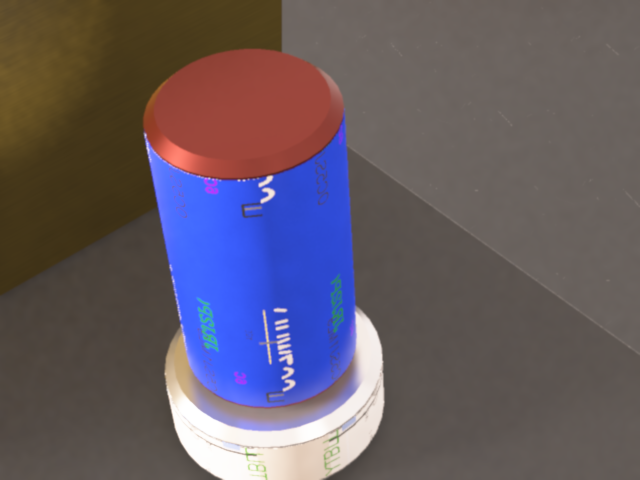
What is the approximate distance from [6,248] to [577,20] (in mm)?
1855

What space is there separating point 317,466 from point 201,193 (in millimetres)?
135

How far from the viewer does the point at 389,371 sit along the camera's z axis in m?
0.552

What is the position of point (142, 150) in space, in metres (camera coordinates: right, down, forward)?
(-0.080, -0.040, 0.597)

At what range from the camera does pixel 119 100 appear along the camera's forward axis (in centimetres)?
56.6

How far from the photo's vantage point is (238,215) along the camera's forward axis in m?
0.424

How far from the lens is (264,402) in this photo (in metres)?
0.489

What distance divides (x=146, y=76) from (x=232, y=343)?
15.2cm

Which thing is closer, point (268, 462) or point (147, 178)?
point (268, 462)

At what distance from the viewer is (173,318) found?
580mm

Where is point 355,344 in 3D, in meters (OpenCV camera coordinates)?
(0.014, 0.040, 0.508)

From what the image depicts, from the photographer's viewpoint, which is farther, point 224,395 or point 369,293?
point 369,293

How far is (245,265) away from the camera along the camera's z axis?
1.441 feet

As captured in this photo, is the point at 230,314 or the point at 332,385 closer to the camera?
the point at 230,314

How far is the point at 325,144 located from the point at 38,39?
152 millimetres

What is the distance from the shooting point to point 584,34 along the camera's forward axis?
2266 mm

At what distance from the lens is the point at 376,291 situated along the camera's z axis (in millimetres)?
585

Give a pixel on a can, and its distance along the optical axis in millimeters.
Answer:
(256,223), 426 millimeters
